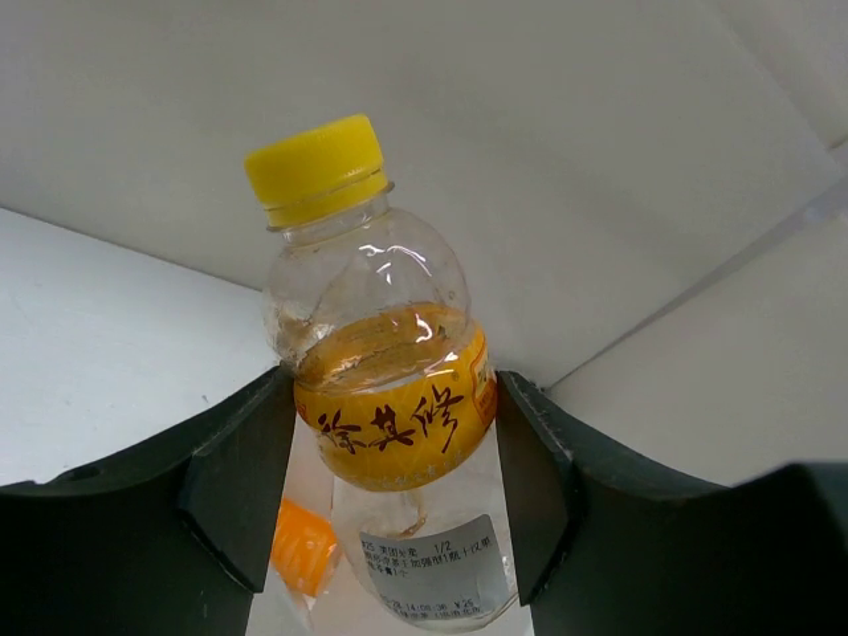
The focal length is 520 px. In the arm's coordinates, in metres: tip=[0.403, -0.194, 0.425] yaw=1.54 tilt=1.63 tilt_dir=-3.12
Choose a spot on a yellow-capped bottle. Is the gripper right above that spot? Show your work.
Yellow-capped bottle: pixel (378, 338)
Where the gripper would land: (395, 381)
Offset right in the image ≈ -0.020 m
Offset up in the image ≈ -0.010 m (as if seen from straight overhead; perspective puts the point's pixel above the landing spot)
Image right, in the arm's axes = (cos(yaw), sin(yaw)) = (cos(1.54), sin(1.54)) = (0.031, 1.000)
Image up, in the arm's axes = (-sin(yaw), cos(yaw)) = (-1.000, 0.031)
Move = offset right × image right + offset up × image up = -0.020 × (0.031, 1.000) + (-0.010) × (-1.000, 0.031) = (0.009, -0.020) m
Goal = tip + move = (0.403, -0.194) + (0.009, -0.020) = (0.412, -0.214) m
Distance to move = √(0.009² + (-0.020)²) = 0.022 m
Lined up (within 0.02 m)? 0.022 ≥ 0.02, so no
